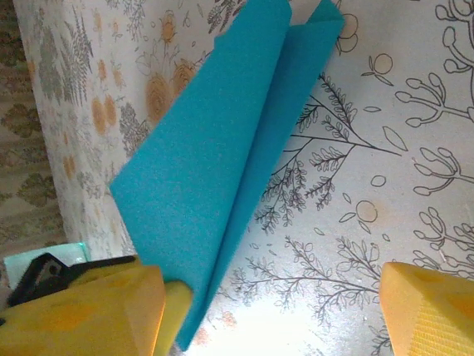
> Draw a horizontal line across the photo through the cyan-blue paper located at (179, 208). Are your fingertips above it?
No.
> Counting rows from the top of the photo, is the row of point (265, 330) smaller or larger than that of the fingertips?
The row number is larger for point (265, 330).
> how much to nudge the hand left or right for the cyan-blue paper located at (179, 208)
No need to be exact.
4 cm left, more or less.
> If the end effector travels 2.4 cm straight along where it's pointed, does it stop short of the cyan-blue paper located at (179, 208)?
Yes.
